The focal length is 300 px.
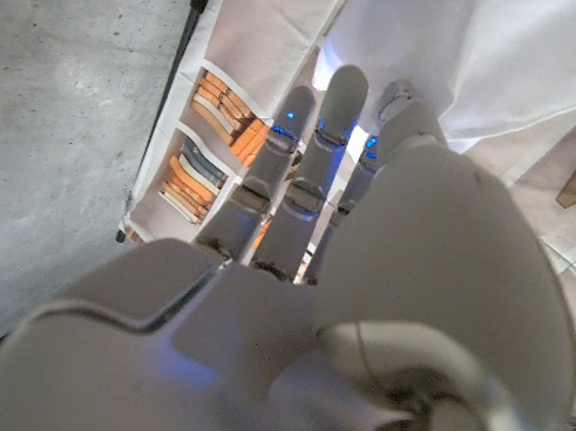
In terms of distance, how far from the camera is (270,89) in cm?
52.6

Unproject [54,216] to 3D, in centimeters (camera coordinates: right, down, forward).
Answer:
(-58.5, 0.1, 83.7)

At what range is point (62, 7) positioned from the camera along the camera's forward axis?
0.490 m

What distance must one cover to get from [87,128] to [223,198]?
13.72 inches

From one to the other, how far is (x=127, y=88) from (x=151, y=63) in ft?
0.246

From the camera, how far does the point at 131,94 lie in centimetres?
74.0

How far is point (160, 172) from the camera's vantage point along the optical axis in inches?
26.92

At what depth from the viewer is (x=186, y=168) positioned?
652 mm

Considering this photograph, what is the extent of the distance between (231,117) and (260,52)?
11.8 cm

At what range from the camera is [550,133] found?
1.267ft

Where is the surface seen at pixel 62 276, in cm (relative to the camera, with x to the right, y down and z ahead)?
(-73.1, 18.4, 108.5)

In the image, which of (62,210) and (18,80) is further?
(62,210)

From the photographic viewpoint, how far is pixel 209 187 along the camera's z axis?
0.643 metres

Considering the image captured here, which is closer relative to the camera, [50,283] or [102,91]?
[102,91]

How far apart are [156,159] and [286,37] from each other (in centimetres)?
36.8

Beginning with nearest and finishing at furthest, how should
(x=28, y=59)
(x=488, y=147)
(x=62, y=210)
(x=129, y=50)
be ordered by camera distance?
(x=488, y=147) < (x=28, y=59) < (x=129, y=50) < (x=62, y=210)

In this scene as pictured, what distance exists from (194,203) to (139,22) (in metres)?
0.337

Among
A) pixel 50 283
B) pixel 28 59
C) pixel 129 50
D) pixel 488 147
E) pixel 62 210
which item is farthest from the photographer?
pixel 50 283

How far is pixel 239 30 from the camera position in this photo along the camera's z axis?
0.516m

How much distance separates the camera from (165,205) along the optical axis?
708 millimetres

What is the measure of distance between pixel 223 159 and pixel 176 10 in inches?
12.33

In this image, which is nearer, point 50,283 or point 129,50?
point 129,50

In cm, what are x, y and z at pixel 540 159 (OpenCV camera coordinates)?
(36.2, -7.4, 39.9)
